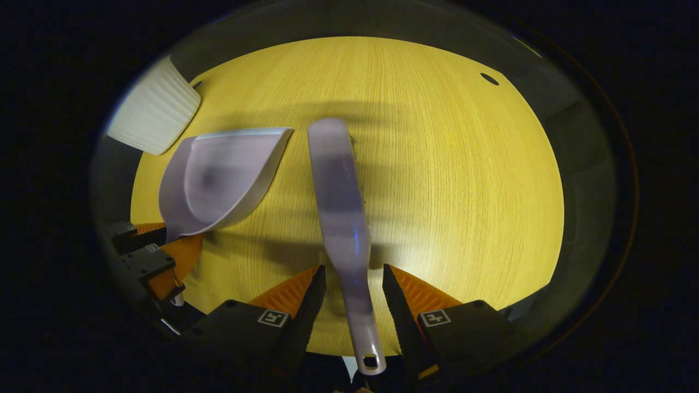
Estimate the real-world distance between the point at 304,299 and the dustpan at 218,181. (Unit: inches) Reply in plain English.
The direct distance between the point at 304,299 and the dustpan at 218,181 works out to 7.7 inches.
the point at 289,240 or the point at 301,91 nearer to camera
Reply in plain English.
Of the point at 289,240 and the point at 301,91, nearest the camera position is the point at 289,240.
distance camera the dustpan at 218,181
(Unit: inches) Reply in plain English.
The distance from the camera to the dustpan at 218,181 is 7.1 inches.
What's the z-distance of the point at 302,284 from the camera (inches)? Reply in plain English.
The scene depth at the point at 302,284 is 4.2 inches.
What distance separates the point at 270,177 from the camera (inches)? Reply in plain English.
The camera is separated from the point at 270,177 by 6.6 inches.
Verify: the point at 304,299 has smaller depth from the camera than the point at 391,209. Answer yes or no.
yes
